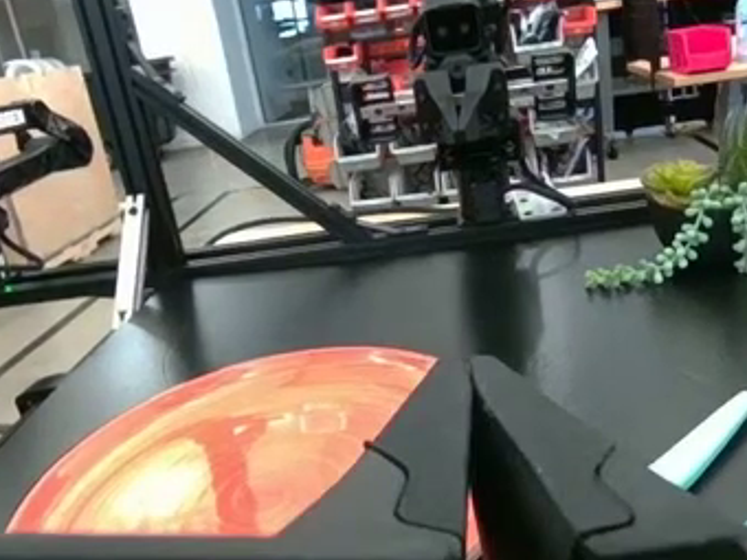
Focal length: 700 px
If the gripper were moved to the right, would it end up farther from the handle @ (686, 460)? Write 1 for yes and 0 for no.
0
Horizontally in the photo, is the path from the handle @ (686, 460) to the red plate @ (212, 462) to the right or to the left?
left
